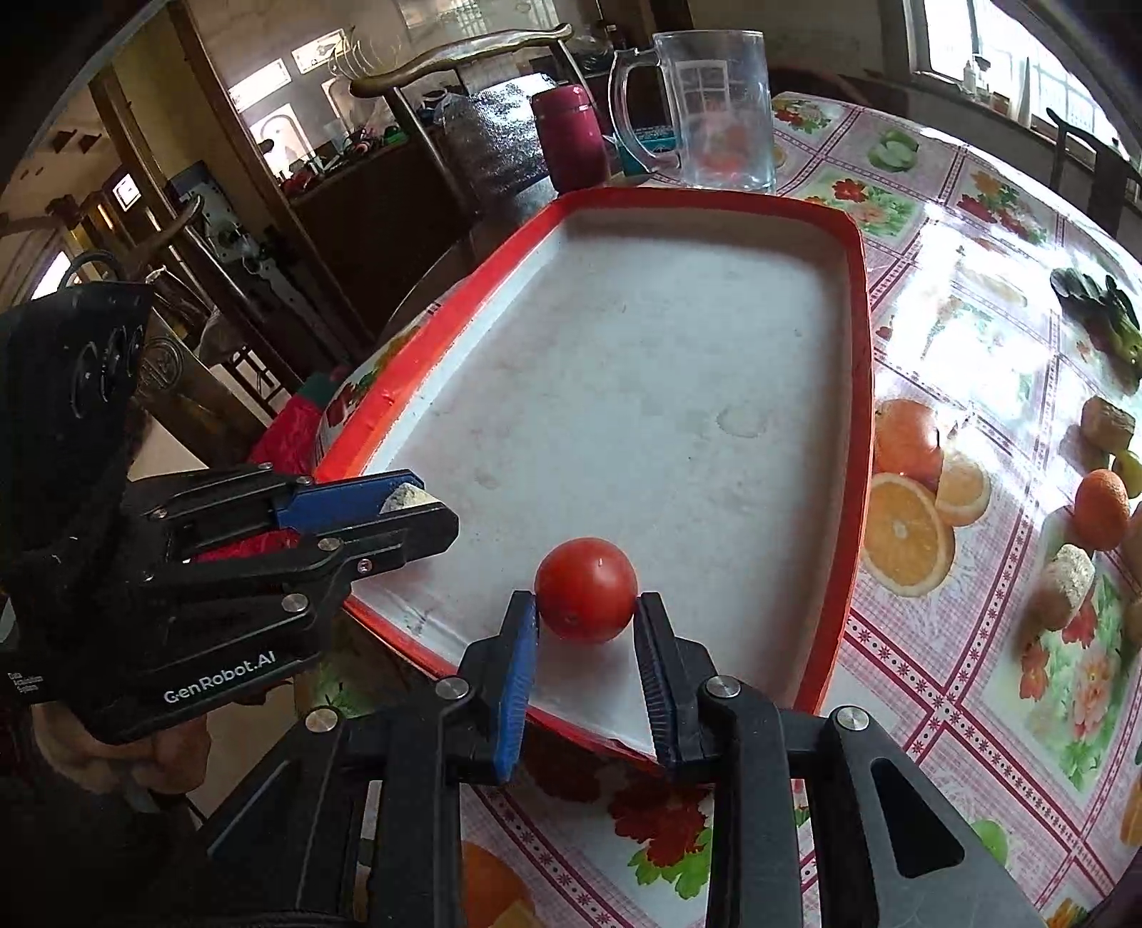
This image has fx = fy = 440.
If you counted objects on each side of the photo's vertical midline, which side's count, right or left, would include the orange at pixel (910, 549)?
Right

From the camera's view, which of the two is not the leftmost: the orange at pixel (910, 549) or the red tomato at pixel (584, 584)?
The orange

